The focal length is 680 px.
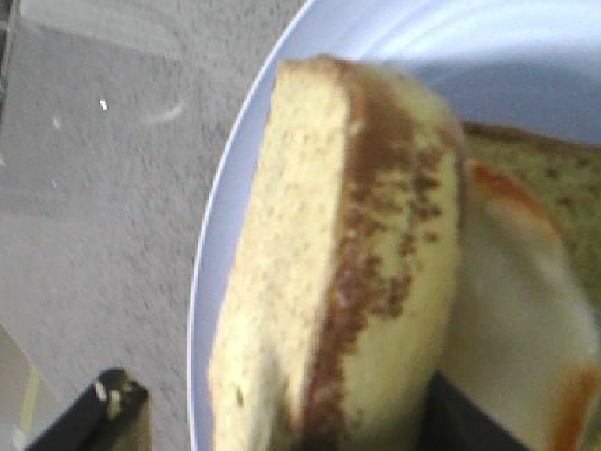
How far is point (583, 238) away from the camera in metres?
0.14

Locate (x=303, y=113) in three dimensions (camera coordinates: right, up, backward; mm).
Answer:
(1, 22, -135)

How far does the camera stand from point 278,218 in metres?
0.14

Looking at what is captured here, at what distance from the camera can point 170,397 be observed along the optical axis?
1.105 ft

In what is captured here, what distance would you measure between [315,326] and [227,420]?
61mm

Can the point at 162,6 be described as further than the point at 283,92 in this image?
Yes

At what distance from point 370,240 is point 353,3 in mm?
146

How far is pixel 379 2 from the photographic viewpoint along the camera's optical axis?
0.709ft

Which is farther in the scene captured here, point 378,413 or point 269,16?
point 269,16

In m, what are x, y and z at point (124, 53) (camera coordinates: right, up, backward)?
(-0.122, 0.119, -0.472)

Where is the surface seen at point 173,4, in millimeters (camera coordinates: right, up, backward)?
(-76, 132, -408)

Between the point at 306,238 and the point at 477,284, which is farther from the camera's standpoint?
the point at 477,284

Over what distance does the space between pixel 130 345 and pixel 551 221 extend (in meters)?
0.29

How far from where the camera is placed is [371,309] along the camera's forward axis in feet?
0.31

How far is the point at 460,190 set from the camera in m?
0.10

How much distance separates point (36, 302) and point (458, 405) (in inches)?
20.69

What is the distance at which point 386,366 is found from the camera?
9.5cm

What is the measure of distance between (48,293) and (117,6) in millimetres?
230

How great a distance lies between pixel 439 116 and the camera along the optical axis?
105mm

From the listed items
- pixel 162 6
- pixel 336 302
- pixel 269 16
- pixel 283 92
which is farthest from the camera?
pixel 162 6

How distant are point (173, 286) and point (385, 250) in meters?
0.27

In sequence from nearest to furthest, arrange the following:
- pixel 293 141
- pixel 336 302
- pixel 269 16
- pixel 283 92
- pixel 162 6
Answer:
1. pixel 336 302
2. pixel 293 141
3. pixel 283 92
4. pixel 269 16
5. pixel 162 6

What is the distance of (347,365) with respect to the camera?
94 mm
